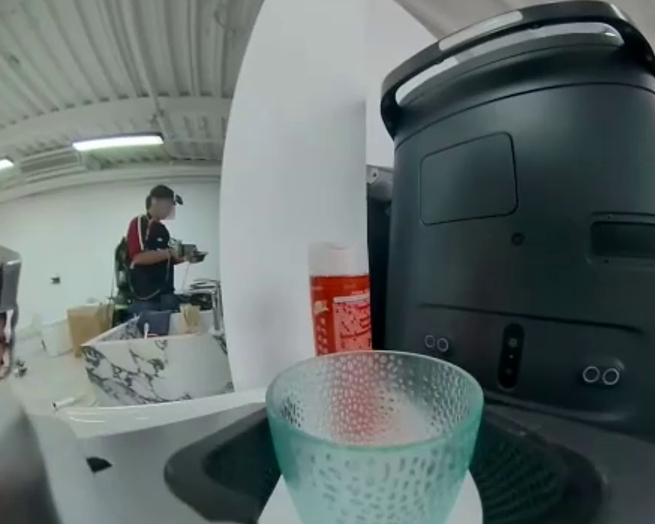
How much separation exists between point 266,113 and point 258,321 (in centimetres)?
32.6

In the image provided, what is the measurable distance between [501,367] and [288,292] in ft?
1.095

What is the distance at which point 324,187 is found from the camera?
380mm

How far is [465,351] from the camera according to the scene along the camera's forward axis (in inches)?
10.90

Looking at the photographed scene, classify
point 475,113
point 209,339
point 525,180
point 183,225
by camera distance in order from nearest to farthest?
point 525,180
point 475,113
point 209,339
point 183,225

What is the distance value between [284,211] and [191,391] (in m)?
0.564

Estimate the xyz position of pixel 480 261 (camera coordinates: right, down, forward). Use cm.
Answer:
(20.9, -0.6, 26.8)

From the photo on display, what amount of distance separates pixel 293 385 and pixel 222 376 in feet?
2.072

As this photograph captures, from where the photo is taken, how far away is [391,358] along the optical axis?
9.6 cm

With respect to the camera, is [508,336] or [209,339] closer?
[508,336]

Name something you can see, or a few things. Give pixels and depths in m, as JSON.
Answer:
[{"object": "cup", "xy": [375, 461], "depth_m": 0.045}]

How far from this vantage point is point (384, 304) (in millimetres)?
428

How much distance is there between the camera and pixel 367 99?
1.369 feet

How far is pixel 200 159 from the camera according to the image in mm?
3455

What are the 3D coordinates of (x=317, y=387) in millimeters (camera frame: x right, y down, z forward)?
(-7, 56, 95)

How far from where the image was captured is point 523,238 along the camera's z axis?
0.717ft

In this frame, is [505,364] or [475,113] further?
[475,113]

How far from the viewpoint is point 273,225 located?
0.349m
